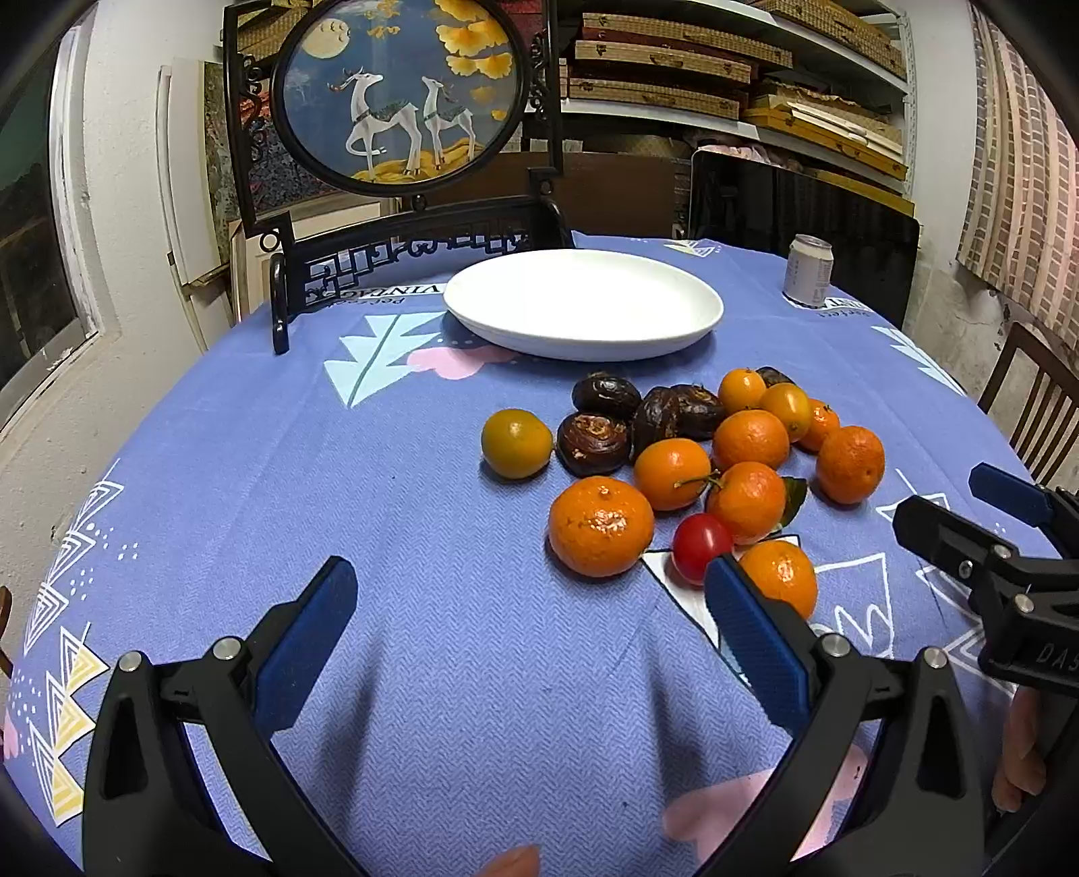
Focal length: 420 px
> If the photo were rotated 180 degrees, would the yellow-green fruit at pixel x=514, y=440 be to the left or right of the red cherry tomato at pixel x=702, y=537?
Right
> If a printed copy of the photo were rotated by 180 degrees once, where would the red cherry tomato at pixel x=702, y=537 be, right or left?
Left
